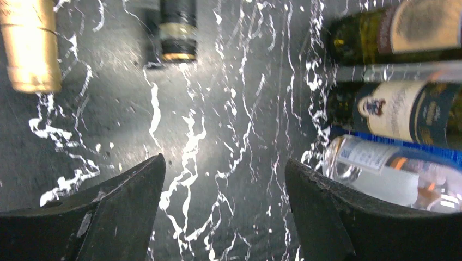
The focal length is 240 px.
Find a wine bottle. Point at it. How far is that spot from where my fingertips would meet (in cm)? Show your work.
Where the fingertips would meet: at (222, 160), depth ≈ 14.9 cm
Wine bottle: at (405, 111), depth ≈ 26.0 cm
Forward = object depth − fingertip depth = 26.0 − 14.9 = 11.1 cm
Right of the fingertips ≈ 20.1 cm
Down from the fingertips ≈ -4.2 cm
Straight-line distance = √(forward² + right² + down²) = √(11.1² + 20.1² + (-4.2)²) = 23.3 cm
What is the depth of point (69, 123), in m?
0.209
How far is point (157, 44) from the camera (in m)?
0.230
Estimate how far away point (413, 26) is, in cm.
24.0
